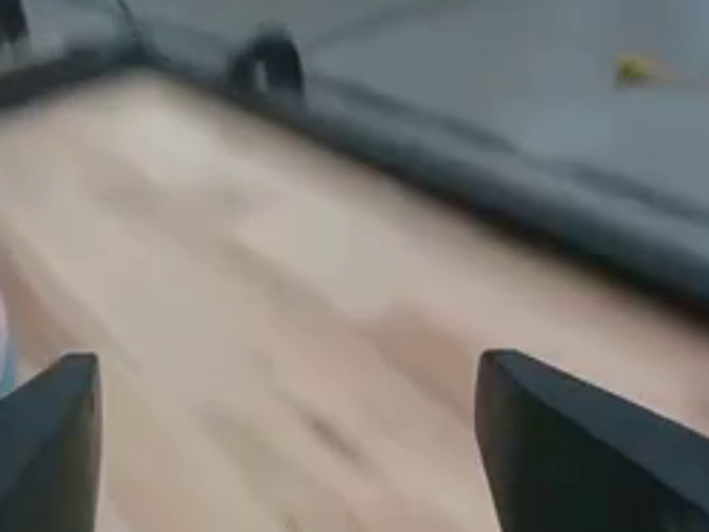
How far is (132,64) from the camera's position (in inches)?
30.07

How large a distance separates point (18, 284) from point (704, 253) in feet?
1.052

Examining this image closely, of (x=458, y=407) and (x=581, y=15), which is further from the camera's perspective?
(x=581, y=15)

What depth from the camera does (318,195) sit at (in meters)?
0.516

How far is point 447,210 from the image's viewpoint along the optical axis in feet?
1.596

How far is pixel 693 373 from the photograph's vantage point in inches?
14.25

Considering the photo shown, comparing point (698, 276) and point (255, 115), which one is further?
point (255, 115)

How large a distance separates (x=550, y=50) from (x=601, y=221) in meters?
3.020

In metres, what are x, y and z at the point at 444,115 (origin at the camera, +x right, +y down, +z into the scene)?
(0.262, -0.461, 2.900)

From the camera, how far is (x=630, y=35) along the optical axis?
332.2cm

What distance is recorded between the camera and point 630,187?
241.9 centimetres

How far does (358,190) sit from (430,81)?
2.705m

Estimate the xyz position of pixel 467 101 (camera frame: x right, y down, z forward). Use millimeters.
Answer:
(340, -516, 2977)

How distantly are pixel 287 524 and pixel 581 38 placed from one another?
10.729 ft

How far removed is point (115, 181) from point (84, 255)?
96 mm

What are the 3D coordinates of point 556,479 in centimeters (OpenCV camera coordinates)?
(1.8, 2.0, 9.2)

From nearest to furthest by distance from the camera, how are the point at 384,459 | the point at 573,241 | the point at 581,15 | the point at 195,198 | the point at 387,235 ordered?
the point at 384,459 → the point at 573,241 → the point at 387,235 → the point at 195,198 → the point at 581,15

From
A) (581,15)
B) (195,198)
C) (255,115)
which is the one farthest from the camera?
(581,15)

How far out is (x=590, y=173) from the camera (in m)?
2.496

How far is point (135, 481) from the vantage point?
1.087 feet

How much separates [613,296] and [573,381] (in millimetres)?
318

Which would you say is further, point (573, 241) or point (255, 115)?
point (255, 115)

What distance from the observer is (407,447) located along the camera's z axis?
0.337m
